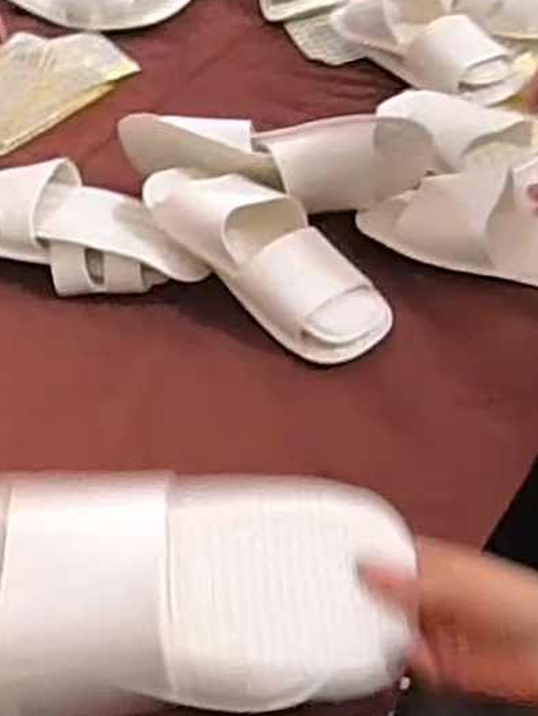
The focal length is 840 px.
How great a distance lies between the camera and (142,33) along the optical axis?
3.859 feet

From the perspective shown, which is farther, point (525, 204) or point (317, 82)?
point (317, 82)

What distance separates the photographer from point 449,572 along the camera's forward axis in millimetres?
457

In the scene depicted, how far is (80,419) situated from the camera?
0.712m

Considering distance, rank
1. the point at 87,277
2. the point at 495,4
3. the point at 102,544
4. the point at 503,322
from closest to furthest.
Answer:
the point at 102,544, the point at 503,322, the point at 87,277, the point at 495,4

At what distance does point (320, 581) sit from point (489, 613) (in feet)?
0.309

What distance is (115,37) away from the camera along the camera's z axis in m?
1.167

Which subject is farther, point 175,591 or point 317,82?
point 317,82

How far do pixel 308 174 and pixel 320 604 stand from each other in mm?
475

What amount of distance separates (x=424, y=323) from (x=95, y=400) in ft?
0.962

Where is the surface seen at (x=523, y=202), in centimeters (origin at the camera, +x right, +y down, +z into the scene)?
(25.1, -15.0, 85.6)

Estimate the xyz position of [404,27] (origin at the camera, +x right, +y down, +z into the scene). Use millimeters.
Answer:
(156, -375, 1020)

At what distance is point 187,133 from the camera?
83.5 cm

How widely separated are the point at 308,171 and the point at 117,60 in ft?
1.451

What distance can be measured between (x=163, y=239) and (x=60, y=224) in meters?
0.098

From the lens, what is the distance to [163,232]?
80.7cm

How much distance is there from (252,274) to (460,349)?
18.8cm

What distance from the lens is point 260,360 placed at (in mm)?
745

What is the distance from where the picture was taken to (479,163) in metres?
0.917

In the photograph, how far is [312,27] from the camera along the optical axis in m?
1.114

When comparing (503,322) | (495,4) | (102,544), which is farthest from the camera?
(495,4)

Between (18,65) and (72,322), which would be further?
(18,65)

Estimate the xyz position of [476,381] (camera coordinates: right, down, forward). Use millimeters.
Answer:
(166, 20, 676)
